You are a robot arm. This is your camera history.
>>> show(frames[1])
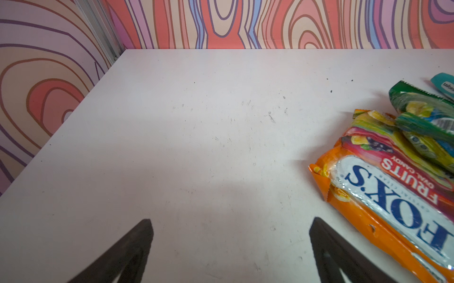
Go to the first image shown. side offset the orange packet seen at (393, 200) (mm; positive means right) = +139
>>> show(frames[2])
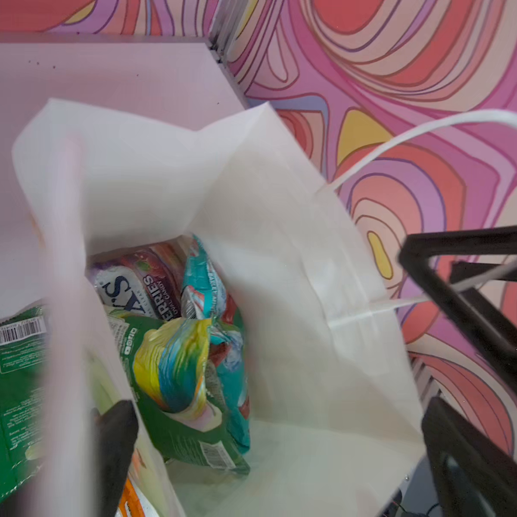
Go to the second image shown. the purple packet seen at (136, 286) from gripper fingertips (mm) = 213
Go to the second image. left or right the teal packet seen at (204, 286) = left
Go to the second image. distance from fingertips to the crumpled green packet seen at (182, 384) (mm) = 106
